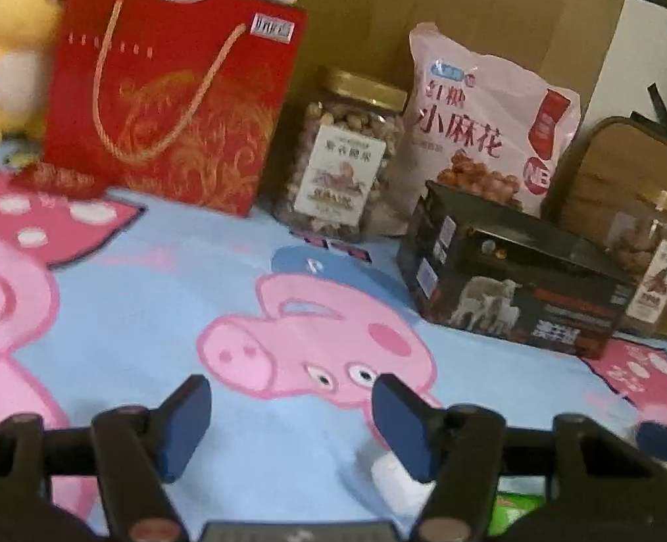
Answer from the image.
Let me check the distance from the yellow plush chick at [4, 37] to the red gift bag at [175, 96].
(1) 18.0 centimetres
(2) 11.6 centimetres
(1) 18.0 centimetres
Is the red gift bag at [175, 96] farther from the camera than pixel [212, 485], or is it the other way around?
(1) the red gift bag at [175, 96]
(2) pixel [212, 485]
(1) the red gift bag at [175, 96]
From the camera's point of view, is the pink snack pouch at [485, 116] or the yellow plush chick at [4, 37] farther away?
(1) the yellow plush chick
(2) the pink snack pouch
(2) the pink snack pouch
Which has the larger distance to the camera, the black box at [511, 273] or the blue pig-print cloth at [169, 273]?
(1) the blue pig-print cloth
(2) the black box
(2) the black box
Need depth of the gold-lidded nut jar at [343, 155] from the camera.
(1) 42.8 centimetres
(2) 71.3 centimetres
(1) 42.8 centimetres
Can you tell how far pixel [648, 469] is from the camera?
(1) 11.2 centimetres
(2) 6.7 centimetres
(2) 6.7 centimetres
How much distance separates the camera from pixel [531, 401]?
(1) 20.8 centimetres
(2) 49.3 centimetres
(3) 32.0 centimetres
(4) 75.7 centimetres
(3) 32.0 centimetres
